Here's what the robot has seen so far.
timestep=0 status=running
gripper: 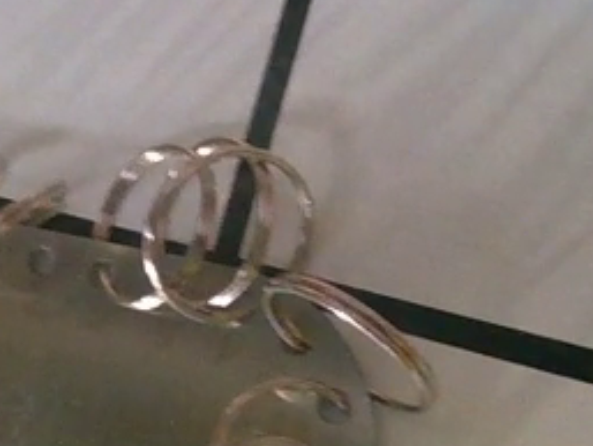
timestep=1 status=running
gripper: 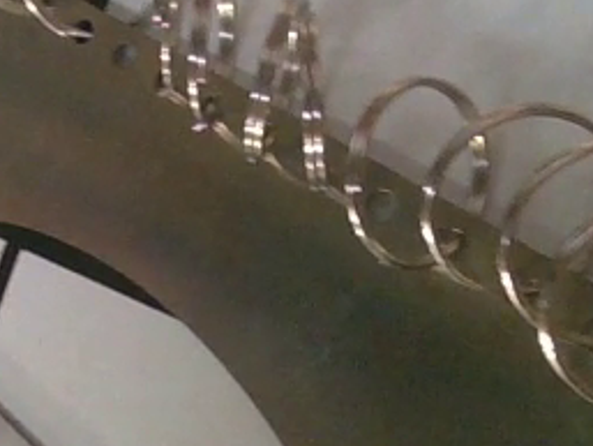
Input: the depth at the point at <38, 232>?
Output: ~14.7 cm
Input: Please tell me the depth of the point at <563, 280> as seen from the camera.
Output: ~11.2 cm
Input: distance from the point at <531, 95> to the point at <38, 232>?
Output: ~7.9 cm
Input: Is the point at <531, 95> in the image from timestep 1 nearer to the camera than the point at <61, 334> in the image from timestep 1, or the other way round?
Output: the point at <531, 95> in the image from timestep 1
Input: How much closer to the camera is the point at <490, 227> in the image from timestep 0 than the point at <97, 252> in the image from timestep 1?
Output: 2.4 cm
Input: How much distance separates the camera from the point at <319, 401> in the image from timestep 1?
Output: ~12.2 cm
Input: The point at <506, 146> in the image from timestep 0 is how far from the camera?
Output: ~11.9 cm
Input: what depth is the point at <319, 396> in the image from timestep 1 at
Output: ~12.2 cm
